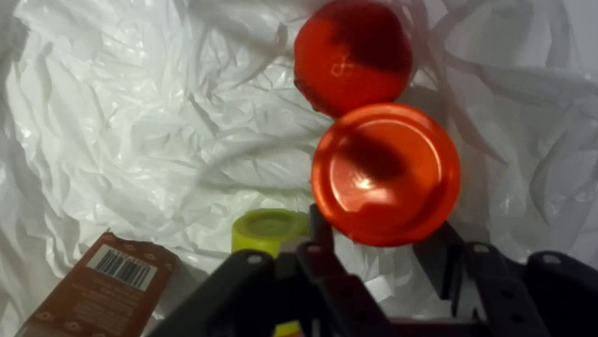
Input: quick q: point (x=329, y=330) under 0.05 m from the cam? Return JSON.
Output: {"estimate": false}
Input: depth check: point (x=123, y=25) vs point (x=401, y=335), which is farther
Return JSON.
Output: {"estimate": "point (x=123, y=25)"}
Input: how far away is point (x=57, y=34) from the camera in this shot
Report lengths in meters. Return JSON.
Output: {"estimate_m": 0.173}
